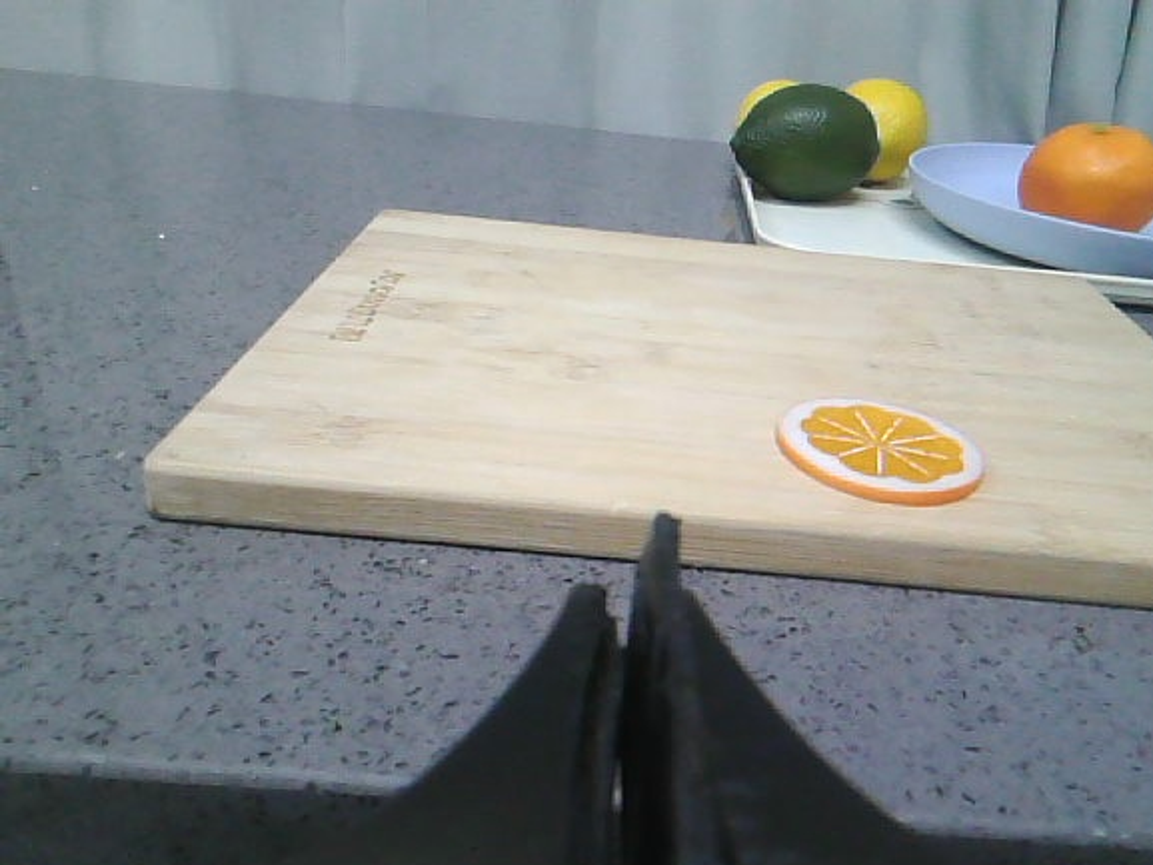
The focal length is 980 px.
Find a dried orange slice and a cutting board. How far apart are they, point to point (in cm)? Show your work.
Dried orange slice: pixel (876, 450), depth ≈ 28.0 cm
Cutting board: pixel (482, 380), depth ≈ 30.7 cm
Difference in the image plane ≈ 11.9 cm
Depth difference = 30.7 − 28.0 = 2.7 cm
Distance = √(difference in the image plane² + depth difference²) = √(11.9² + 2.7²) = 12.2 cm
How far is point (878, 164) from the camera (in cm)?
63.6
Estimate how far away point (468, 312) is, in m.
0.35
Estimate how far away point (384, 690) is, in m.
0.21
